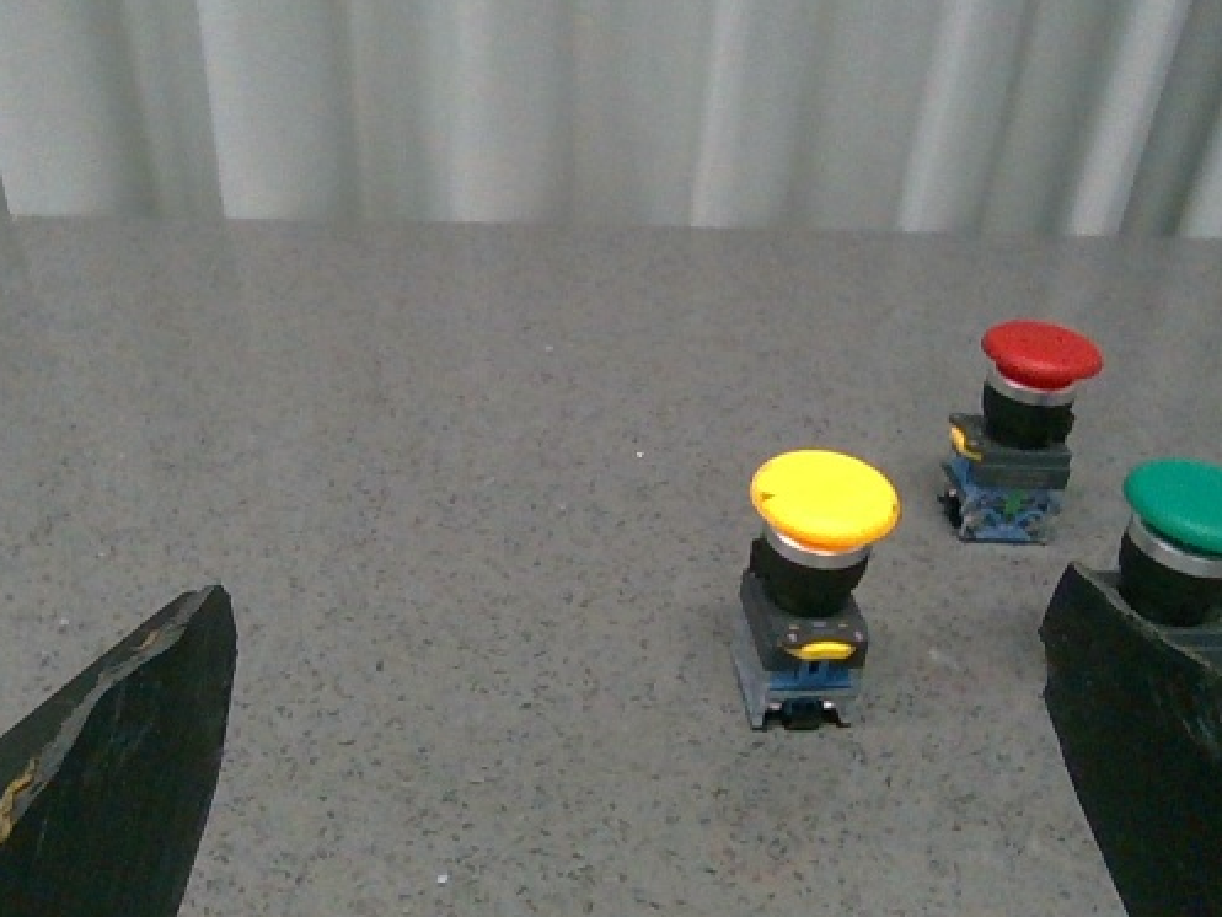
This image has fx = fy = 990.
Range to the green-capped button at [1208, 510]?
248 millimetres
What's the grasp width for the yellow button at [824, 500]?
38 millimetres
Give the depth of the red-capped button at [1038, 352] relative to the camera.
326 millimetres
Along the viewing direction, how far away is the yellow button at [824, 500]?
259 millimetres
